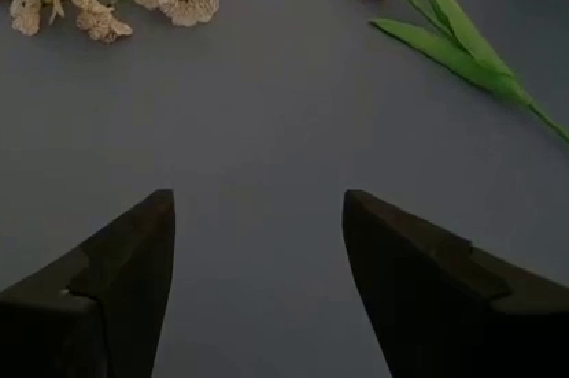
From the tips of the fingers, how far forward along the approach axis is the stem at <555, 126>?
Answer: 160 mm
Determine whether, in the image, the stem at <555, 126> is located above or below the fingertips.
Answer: above
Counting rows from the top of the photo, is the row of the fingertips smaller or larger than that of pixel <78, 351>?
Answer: smaller
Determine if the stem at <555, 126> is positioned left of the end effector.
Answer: nope
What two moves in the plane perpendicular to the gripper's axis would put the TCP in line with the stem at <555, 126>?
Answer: right by 194 mm and down by 31 mm
